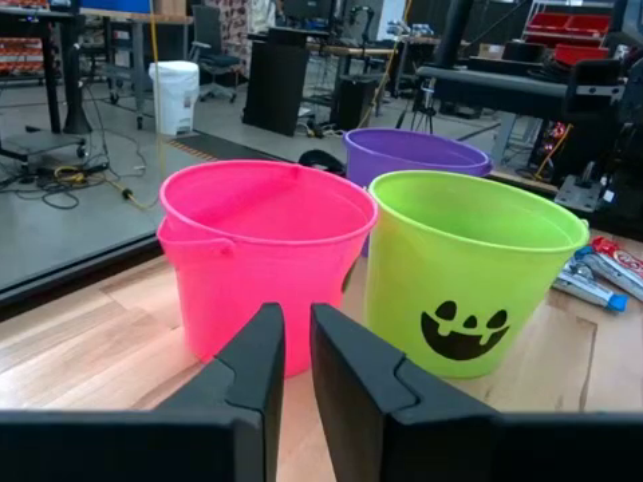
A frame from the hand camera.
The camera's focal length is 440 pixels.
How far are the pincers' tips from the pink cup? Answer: 12.2 cm
